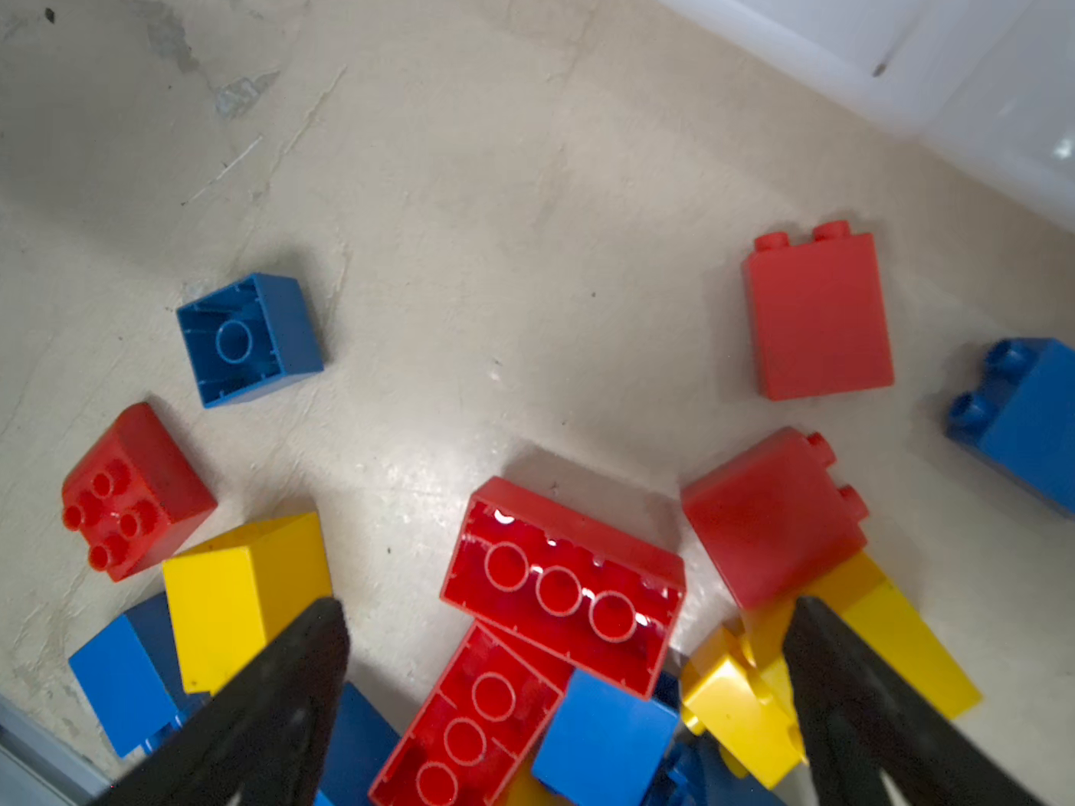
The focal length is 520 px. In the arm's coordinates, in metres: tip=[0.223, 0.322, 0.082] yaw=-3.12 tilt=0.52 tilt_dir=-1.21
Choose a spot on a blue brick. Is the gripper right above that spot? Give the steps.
Blue brick: pixel (1053, 417)
Where the gripper would land: (598, 531)
Error right in the image: about 0.114 m
Error up in the image: about 0.033 m
Image right, in the arm's axes = (cos(yaw), sin(yaw)) = (cos(-3.12), sin(-3.12)) = (-1.000, -0.022)
Image up, in the arm's axes = (-sin(yaw), cos(yaw)) = (0.022, -1.000)
Move = error right * image right + error up * image up = 0.114 * (-1.000, -0.022) + 0.033 * (0.022, -1.000) = (-0.113, -0.036) m
New position = tip + move = (0.223, 0.322) + (-0.113, -0.036) = (0.110, 0.286) m
Length of the move = sqrt((-0.113)^2 + (-0.036)^2) = 0.119 m
Lined up (within 0.02 m)? 0.119 >= 0.02, so no
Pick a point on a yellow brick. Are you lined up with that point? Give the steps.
Yellow brick: pixel (246, 581)
Where the gripper would land: (598, 531)
Error right in the image: about -0.104 m
Error up in the image: about -0.015 m
Image right, in the arm's axes = (cos(yaw), sin(yaw)) = (cos(-3.12), sin(-3.12)) = (-1.000, -0.022)
Image up, in the arm's axes = (-sin(yaw), cos(yaw)) = (0.022, -1.000)
Move = error right * image right + error up * image up = -0.104 * (-1.000, -0.022) + (-0.015) * (0.022, -1.000) = (0.104, 0.017) m
New position = tip + move = (0.223, 0.322) + (0.104, 0.017) = (0.327, 0.339) m
Length of the move = sqrt(0.104^2 + 0.017^2) = 0.105 m
Lined up (within 0.02 m)? 0.105 >= 0.02, so no
